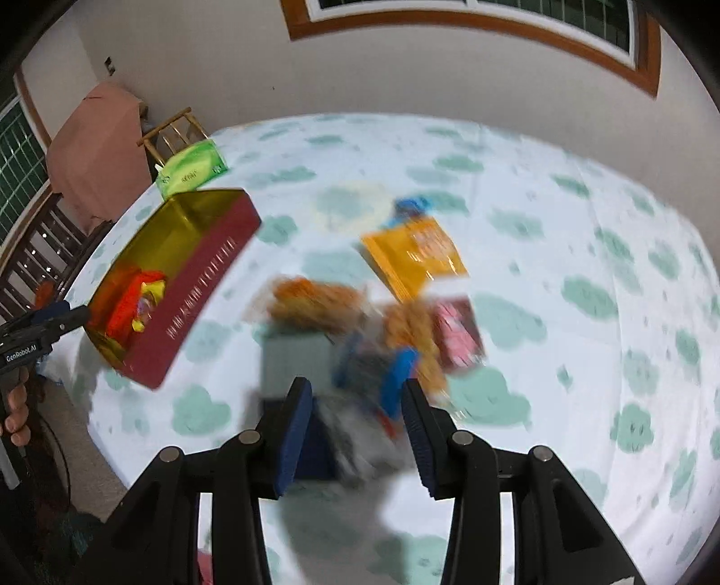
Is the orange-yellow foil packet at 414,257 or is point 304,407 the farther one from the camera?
the orange-yellow foil packet at 414,257
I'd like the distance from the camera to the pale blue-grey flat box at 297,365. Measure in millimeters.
around 192 millimeters
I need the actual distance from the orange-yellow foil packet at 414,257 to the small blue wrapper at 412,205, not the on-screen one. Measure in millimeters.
around 73 millimeters
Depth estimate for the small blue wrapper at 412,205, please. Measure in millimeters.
around 254 millimeters
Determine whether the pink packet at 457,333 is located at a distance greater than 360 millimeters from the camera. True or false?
false
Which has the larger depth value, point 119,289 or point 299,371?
point 119,289
